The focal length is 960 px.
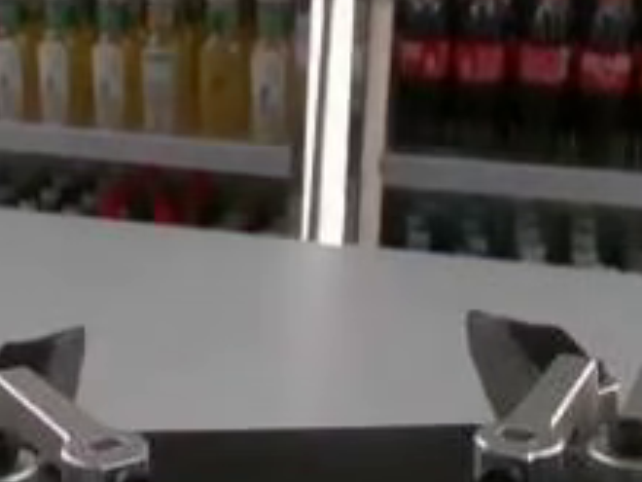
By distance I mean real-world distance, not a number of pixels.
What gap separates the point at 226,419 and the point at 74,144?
33.01 inches

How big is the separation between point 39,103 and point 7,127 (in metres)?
0.053

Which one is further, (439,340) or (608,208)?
(608,208)

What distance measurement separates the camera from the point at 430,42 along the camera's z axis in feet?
3.749

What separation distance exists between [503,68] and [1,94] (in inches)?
26.01

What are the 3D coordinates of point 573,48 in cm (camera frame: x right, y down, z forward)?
(29.8, -22.9, 113.4)

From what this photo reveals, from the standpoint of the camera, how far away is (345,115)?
3.538 ft

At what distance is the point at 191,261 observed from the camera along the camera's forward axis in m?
0.647

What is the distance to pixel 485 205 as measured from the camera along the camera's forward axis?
4.579ft

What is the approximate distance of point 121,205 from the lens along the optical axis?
51.47 inches

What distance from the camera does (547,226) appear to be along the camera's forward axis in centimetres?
134.9

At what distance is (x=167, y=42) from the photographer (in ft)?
3.951

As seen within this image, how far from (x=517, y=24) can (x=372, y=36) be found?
0.180m

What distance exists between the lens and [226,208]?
4.628 ft

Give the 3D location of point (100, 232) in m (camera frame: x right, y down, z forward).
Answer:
(-0.161, -0.007, 0.694)

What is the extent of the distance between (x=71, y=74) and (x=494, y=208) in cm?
62.2

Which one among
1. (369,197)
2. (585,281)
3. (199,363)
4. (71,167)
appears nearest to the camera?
(199,363)

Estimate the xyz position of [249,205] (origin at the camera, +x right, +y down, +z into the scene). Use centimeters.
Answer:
(-10.8, -5.4, 142.6)

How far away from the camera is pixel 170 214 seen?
129.2cm

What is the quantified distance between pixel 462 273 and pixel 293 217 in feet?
1.614

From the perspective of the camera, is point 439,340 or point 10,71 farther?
point 10,71

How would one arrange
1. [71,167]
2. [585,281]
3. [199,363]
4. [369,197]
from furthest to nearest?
[71,167], [369,197], [585,281], [199,363]

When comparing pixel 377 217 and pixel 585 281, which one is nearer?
pixel 585 281
